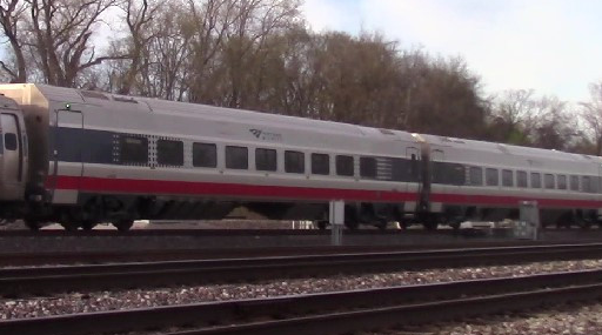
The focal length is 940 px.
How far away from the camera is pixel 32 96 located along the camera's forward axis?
20.3 metres

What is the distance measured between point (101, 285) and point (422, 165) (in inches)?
700

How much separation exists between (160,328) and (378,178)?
18.2 m

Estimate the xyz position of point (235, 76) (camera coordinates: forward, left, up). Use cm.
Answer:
(5053, 352, 489)

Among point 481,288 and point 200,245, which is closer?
point 481,288

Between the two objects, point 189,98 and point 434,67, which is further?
point 434,67

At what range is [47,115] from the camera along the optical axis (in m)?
19.8

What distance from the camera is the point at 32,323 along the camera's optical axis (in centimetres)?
855

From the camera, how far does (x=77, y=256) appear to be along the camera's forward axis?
53.4 feet

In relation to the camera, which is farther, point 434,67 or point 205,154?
point 434,67

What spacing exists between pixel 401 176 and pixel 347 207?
2.30 metres

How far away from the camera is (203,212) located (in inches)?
905

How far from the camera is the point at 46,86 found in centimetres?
2098

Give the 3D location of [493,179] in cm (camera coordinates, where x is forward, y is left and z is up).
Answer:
(3219, -665, -41)

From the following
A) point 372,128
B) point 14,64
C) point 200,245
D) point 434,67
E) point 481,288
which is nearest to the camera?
point 481,288

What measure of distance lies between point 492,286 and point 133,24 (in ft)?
131

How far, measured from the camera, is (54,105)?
19.9 meters

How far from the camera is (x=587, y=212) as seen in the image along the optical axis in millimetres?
38059

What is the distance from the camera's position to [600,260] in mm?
21375

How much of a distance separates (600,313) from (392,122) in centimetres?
4610

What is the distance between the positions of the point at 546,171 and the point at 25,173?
21.6 meters

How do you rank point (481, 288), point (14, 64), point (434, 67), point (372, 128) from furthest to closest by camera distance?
point (434, 67), point (14, 64), point (372, 128), point (481, 288)

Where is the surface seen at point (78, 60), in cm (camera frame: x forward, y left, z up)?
(4917, 1164, 560)
